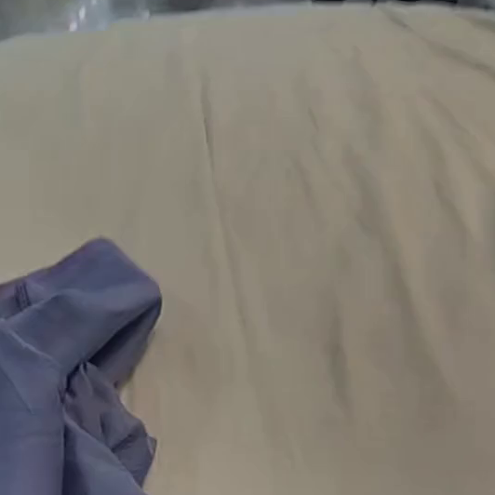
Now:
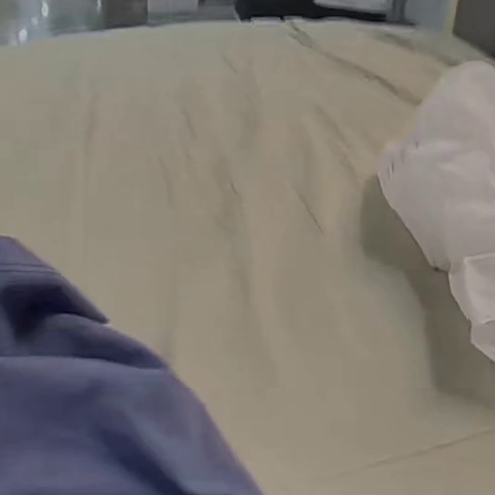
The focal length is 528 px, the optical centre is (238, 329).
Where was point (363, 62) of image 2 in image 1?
[467, 52]
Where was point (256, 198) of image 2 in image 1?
[396, 199]
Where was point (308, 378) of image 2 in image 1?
[477, 394]
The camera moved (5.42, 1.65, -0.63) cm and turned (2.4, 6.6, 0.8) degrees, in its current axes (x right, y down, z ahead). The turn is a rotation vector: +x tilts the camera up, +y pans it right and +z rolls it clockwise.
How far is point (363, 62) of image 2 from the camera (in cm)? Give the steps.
Same point in image 1: (467, 52)
Lens distortion: too large to triangulate
Depth by eye ~ 61.9 cm
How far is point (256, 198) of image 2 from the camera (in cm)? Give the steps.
Same point in image 1: (396, 199)
Lens distortion: too large to triangulate
Depth by eye ~ 36.6 cm
